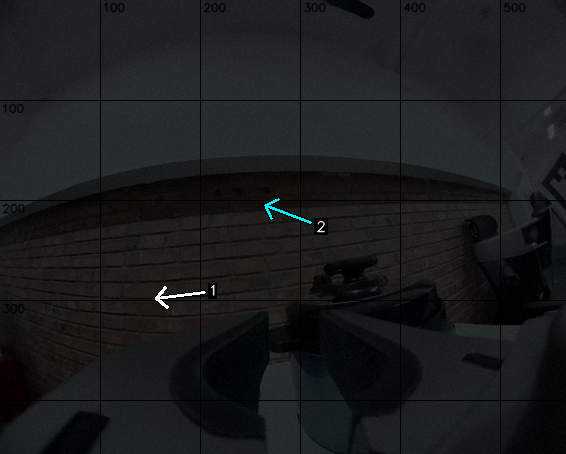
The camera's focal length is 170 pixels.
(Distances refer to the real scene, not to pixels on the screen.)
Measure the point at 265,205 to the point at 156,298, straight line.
0.513 m
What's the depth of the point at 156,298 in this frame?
0.484 m
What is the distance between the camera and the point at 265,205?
0.644 m
